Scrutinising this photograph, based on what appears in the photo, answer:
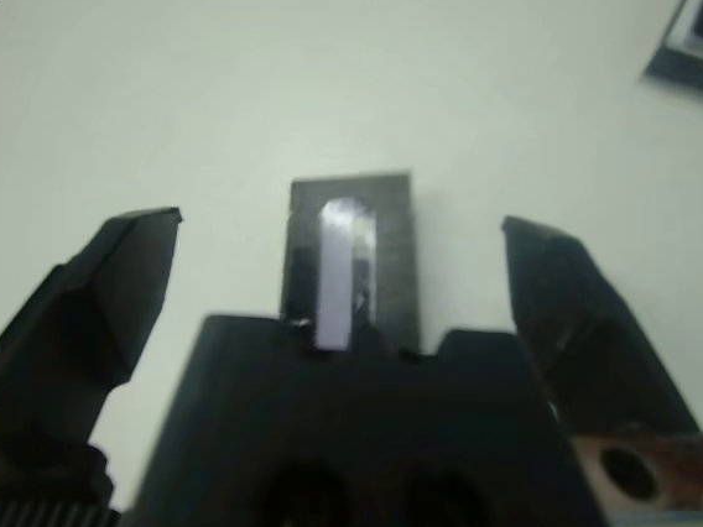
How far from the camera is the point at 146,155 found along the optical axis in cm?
21.2

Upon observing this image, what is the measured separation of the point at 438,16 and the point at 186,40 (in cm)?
16.8

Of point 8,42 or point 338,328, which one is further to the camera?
point 8,42

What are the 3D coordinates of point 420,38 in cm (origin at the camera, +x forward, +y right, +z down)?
(20.9, 3.9, -12.9)

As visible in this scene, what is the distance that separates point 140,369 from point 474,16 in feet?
0.85

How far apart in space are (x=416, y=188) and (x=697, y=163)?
0.12m

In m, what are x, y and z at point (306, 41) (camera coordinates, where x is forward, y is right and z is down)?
(0.223, -0.028, -0.138)

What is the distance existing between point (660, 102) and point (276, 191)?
18.6cm

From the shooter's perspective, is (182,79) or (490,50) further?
(182,79)

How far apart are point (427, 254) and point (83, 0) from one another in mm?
358

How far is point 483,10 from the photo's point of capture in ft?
0.69

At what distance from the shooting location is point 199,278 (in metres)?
0.18

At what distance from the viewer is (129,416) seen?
15.9 cm

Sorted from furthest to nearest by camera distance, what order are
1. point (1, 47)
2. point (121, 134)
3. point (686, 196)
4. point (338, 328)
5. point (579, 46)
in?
1. point (1, 47)
2. point (121, 134)
3. point (579, 46)
4. point (686, 196)
5. point (338, 328)

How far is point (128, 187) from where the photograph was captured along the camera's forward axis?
0.673 ft

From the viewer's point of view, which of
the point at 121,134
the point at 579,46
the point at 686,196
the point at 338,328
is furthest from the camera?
the point at 121,134

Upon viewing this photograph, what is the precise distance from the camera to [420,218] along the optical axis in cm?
16.9

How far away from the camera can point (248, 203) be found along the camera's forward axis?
0.19 metres

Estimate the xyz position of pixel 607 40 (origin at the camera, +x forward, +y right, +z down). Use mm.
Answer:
(188, 132, -115)

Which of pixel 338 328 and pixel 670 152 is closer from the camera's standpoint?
pixel 338 328

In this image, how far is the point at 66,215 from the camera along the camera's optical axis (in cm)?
20.6

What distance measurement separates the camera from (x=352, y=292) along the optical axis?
0.438 ft

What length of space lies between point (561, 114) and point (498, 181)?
0.05m
